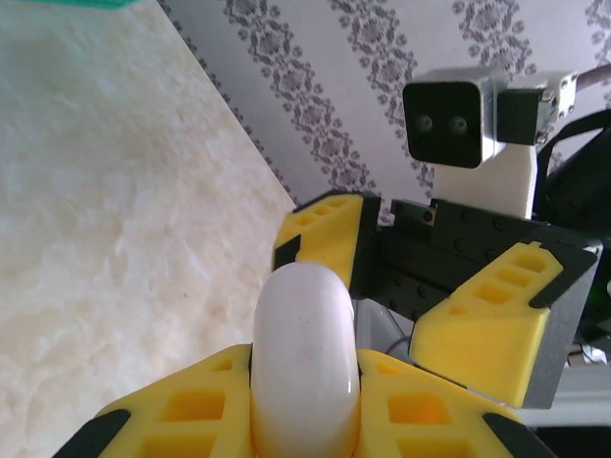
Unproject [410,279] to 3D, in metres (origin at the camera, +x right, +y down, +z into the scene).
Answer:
(0.057, 0.028, 0.211)

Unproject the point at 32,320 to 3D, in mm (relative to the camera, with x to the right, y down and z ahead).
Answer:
(-155, 52, 216)

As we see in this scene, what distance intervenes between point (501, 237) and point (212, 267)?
26.6cm

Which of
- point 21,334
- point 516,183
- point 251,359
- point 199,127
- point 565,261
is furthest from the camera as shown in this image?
point 199,127

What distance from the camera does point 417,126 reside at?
187 mm

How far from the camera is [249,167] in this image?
511 millimetres

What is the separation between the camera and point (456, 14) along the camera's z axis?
496mm

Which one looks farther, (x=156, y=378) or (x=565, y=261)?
(x=156, y=378)

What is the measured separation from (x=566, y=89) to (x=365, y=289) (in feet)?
0.457

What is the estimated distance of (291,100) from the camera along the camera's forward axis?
588mm

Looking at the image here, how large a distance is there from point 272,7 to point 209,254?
1.192 feet

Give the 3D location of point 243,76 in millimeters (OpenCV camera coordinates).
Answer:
(-93, -230, 578)

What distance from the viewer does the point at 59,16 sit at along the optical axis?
0.317 meters

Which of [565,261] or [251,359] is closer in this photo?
[251,359]

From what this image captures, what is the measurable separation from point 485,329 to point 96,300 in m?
0.238

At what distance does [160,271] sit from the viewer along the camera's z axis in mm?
311

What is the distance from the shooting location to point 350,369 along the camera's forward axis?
70 mm

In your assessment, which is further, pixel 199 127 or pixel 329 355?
pixel 199 127

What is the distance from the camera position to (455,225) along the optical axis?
19.3 cm

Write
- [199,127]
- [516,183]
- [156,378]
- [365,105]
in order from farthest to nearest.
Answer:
[365,105], [199,127], [156,378], [516,183]

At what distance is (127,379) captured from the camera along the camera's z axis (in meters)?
0.252

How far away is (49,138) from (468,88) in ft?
0.885

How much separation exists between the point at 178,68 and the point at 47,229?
0.910 ft
